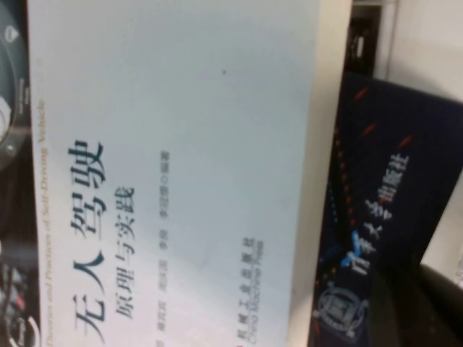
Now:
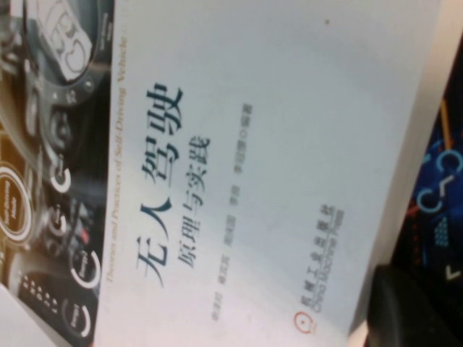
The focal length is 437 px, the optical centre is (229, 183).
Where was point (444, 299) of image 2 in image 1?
on the gripper
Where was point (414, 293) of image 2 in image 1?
on the gripper
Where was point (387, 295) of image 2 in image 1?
on the gripper
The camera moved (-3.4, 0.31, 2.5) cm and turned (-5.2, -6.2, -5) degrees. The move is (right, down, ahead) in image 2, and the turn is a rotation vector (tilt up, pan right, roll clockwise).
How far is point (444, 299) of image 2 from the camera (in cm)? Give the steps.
Same point in image 1: it moves with the camera, so can't triangulate
Estimated depth ≈ 9.6 cm
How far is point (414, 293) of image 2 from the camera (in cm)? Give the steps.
Same point in image 1: it moves with the camera, so can't triangulate
Estimated depth ≈ 9.9 cm
